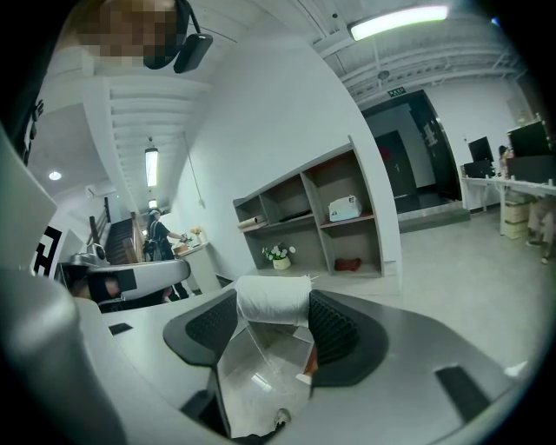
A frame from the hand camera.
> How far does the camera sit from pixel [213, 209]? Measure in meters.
1.445 meters
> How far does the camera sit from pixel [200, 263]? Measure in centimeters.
148.7 centimeters
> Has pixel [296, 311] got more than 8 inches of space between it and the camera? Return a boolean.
false
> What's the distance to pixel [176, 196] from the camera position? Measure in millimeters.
2477 millimeters
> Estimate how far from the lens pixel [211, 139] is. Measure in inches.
43.8 inches
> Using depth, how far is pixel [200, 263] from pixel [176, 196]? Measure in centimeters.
194.7 centimeters
